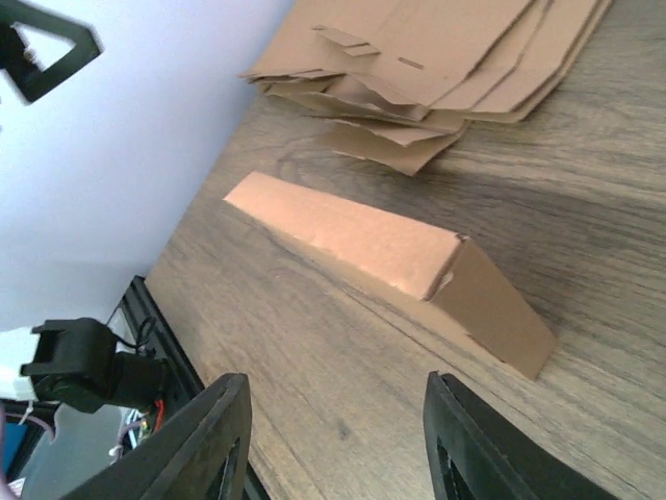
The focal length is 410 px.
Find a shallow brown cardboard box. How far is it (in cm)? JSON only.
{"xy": [421, 268], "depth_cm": 16.4}
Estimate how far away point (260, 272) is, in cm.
48.5
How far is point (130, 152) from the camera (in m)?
0.699
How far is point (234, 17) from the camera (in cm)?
73.1
